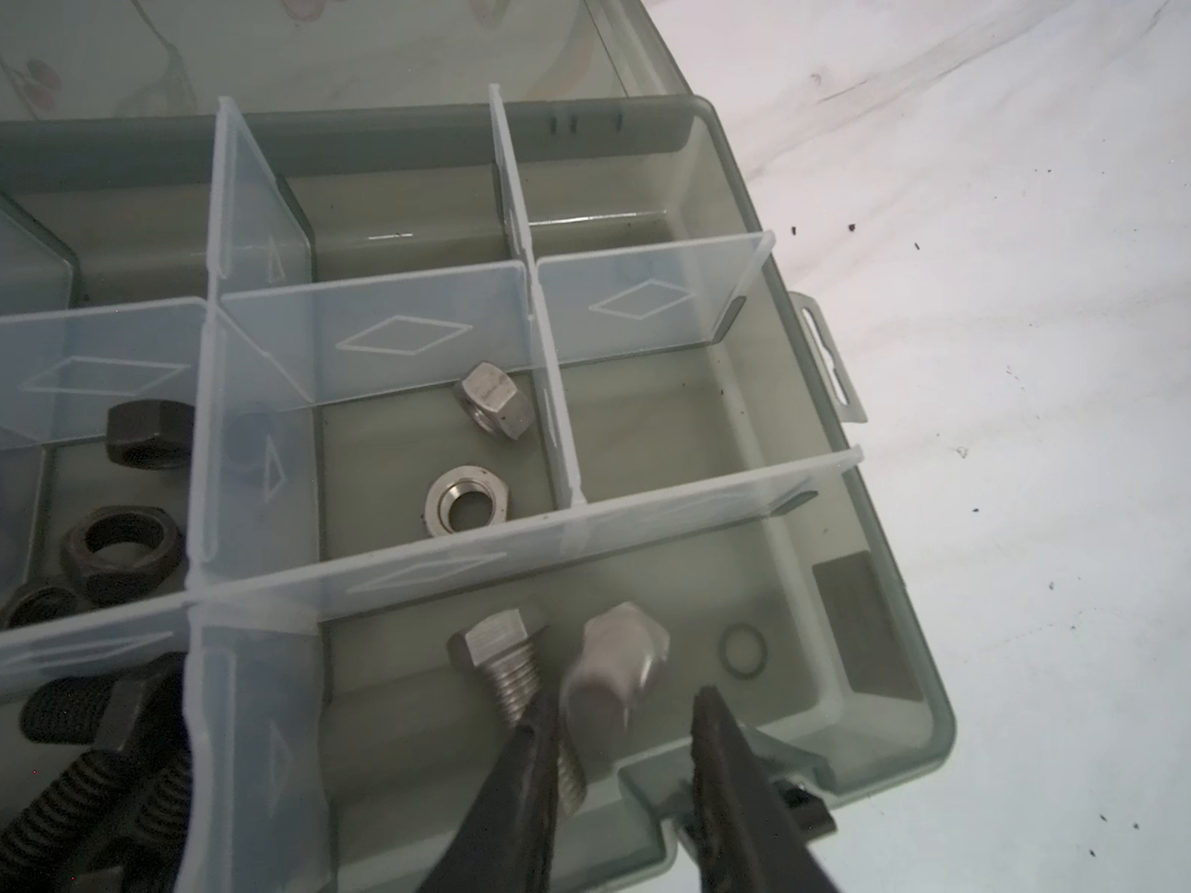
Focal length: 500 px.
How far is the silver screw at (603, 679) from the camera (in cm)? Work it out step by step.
True size ≈ 1.7 cm
Edge pixels: (573, 662), (639, 701)
Apparent size = sqrt((639 - 573)^2 + (701 - 662)^2) = 77 px
Distance = focal length * true size / apparent size = 500 * 1.7 / 77 = 11.0 cm
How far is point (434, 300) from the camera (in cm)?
13.3
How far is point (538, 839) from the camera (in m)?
0.077
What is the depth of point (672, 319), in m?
0.174
